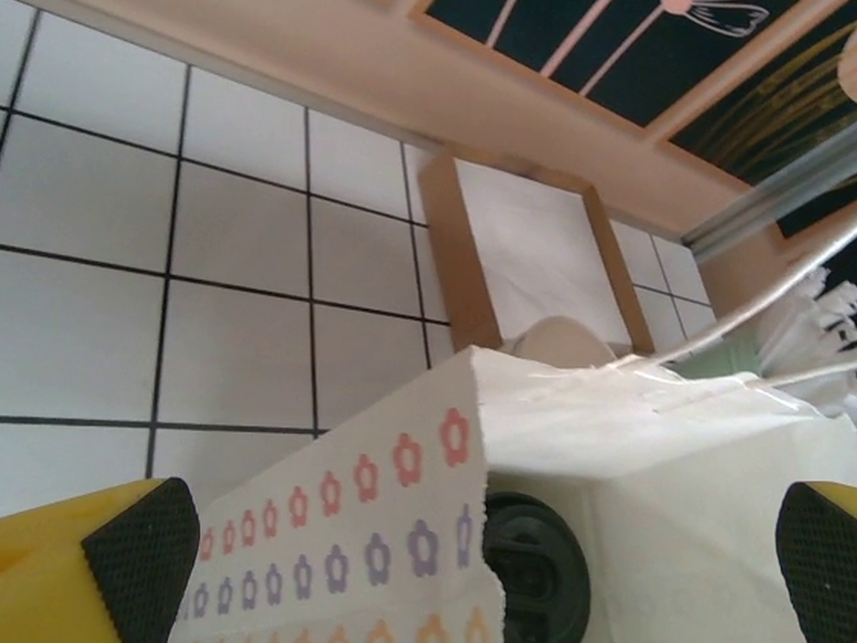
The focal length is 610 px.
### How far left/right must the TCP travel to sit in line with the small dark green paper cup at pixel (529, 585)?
2.3 centimeters right.

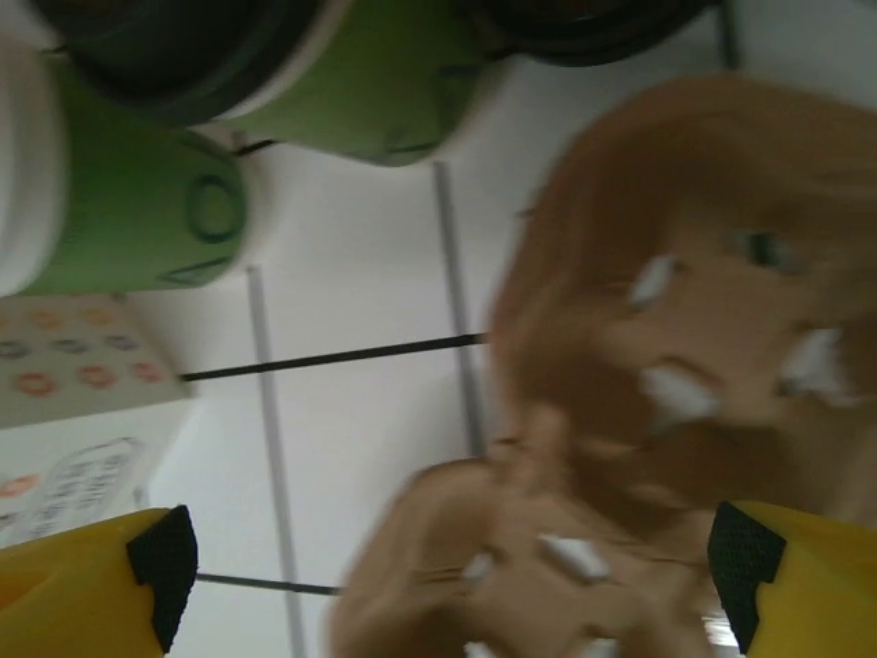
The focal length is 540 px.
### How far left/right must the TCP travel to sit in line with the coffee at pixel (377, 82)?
1.8 centimeters left.

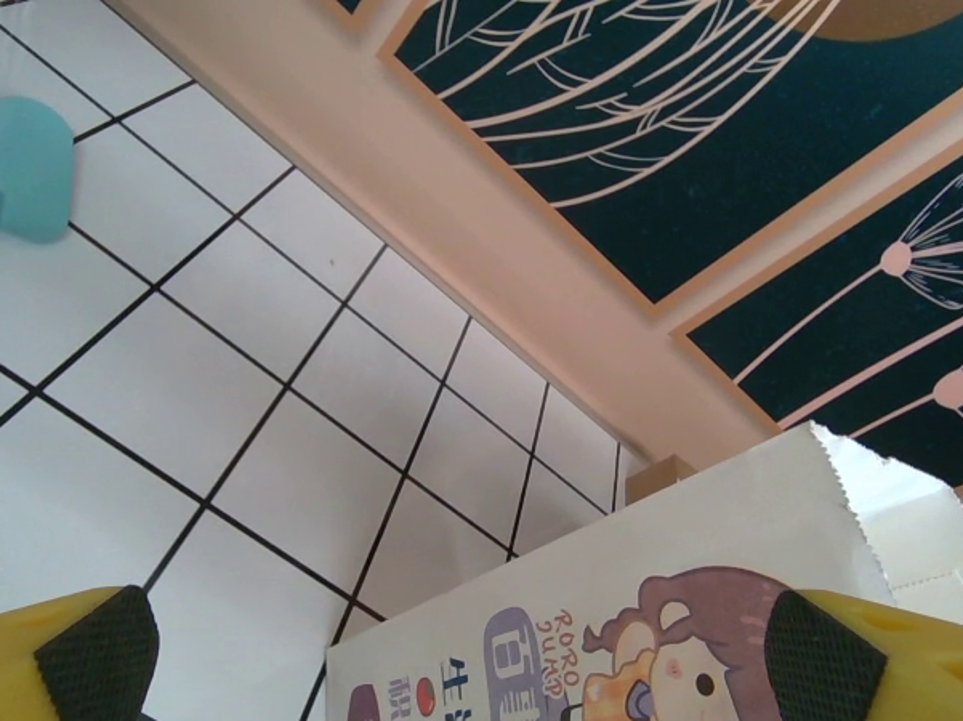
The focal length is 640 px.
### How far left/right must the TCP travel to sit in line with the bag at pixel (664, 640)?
6.0 centimeters right.

